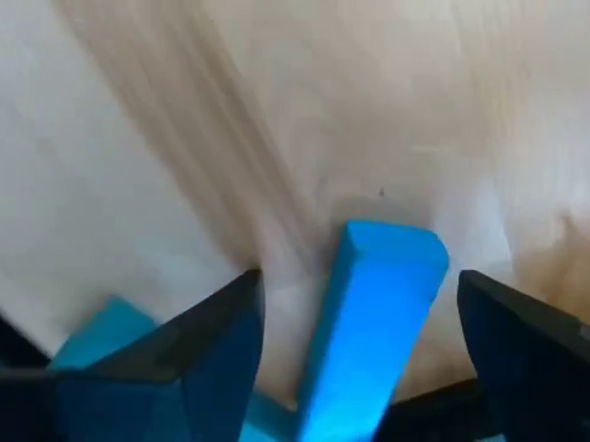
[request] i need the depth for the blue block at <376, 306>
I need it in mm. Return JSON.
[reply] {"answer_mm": 97}
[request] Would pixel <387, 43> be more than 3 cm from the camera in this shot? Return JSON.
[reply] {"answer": true}
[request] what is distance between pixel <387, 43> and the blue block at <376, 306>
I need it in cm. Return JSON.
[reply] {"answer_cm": 6.0}
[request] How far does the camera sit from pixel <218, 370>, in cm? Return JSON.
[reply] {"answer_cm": 6.7}
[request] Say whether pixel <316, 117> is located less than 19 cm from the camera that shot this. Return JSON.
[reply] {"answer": true}
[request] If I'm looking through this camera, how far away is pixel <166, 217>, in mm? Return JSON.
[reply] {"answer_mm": 102}
